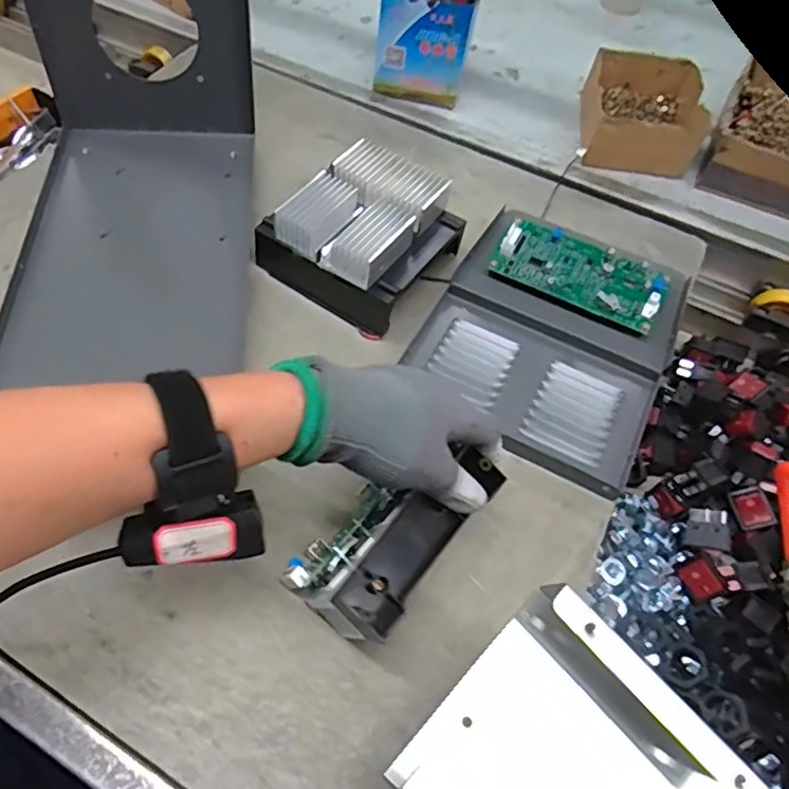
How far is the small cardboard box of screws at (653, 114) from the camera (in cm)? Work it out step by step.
Edge pixels: (578, 113), (710, 114)
Real size ≈ 13.7 cm
Apparent size = √((710 - 578)² + (114 - 113)²) = 132 px
Focal length ≈ 620 px
Depth = focal length × real size / apparent size = 620 × 13.7 / 132 = 64.3 cm
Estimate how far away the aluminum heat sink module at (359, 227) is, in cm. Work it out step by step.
Edge pixels: (421, 165), (305, 298)
Real size ≈ 14.7 cm
Apparent size = √((421 - 305)² + (298 - 165)²) = 176 px
Depth = focal length × real size / apparent size = 620 × 14.7 / 176 = 51.8 cm
